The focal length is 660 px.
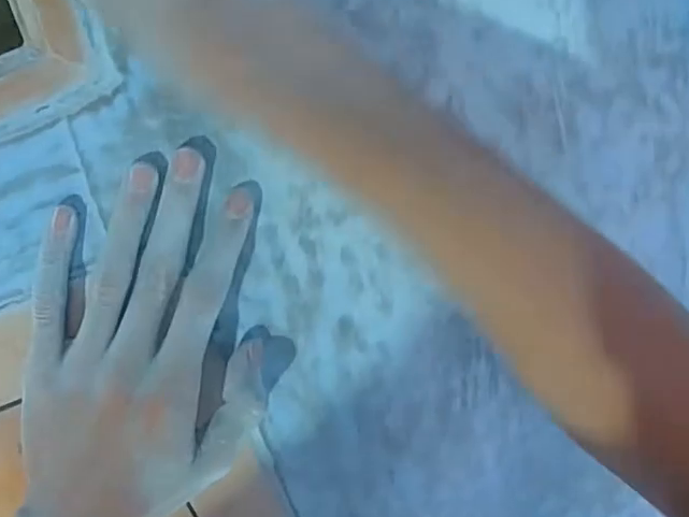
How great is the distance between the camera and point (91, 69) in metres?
0.241

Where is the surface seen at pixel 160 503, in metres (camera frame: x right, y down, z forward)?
(-0.079, 0.108, 0.268)

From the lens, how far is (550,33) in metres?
0.300

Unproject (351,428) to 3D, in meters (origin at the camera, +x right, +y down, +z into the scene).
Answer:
(0.005, 0.086, 0.330)

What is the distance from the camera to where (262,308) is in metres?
0.292

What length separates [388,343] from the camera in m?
0.319

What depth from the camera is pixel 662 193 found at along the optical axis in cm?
35.3

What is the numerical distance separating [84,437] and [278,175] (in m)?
0.136

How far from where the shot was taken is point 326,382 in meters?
0.316

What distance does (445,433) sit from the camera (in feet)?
1.153

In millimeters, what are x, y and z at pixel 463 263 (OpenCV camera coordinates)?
(39, 2, 216)

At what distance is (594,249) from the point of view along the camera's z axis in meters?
0.213

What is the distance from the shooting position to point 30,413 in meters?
0.255
